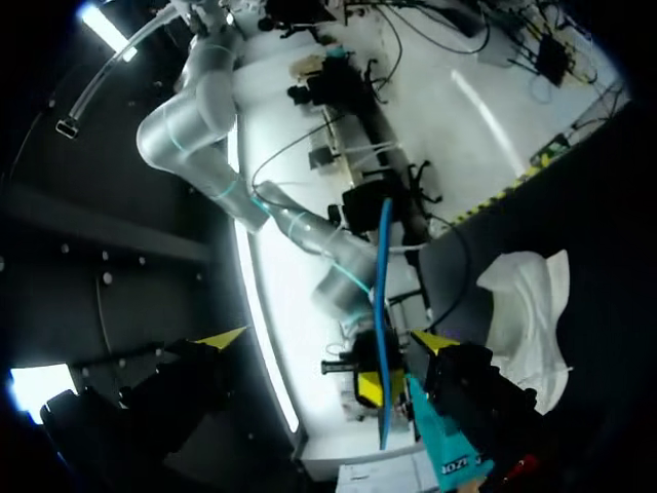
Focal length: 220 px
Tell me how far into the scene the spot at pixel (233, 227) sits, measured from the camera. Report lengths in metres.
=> The spot at pixel (233, 227) sits about 2.875 metres away.
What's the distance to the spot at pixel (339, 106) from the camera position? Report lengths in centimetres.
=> 256.1 centimetres.
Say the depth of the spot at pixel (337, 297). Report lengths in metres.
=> 0.423 metres or so.
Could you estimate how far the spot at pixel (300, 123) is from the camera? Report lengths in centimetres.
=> The camera is 346.6 centimetres from the spot at pixel (300, 123).
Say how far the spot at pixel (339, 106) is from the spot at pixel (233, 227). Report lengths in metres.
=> 2.302 metres
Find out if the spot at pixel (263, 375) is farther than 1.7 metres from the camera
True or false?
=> True.
